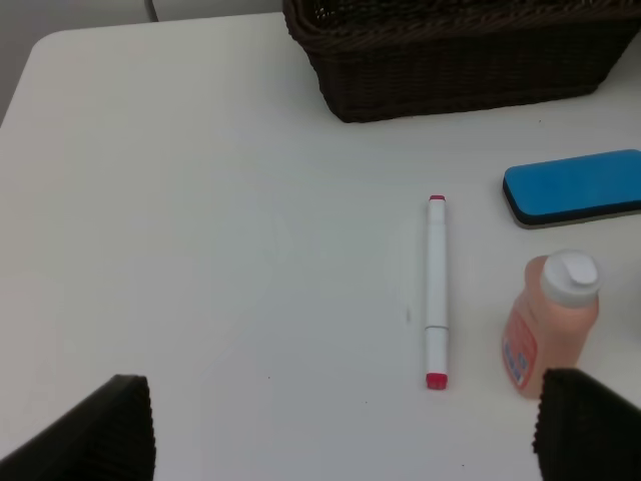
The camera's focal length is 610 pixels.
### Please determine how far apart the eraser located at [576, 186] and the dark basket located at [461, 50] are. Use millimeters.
134

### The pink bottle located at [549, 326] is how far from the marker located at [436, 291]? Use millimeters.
108

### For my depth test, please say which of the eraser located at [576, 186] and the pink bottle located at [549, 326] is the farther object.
eraser

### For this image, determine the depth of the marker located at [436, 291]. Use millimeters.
408

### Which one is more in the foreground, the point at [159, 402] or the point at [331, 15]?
point at [159, 402]

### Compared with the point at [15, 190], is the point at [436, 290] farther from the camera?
no

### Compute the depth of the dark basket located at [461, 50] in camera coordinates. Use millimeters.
462

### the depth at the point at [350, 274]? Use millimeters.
433

